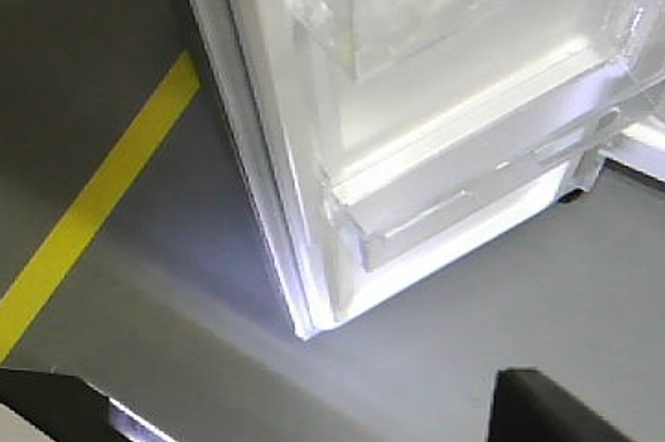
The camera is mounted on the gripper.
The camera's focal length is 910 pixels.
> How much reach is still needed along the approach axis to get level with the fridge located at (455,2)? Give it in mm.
361 mm.
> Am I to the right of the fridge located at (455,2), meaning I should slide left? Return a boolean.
False
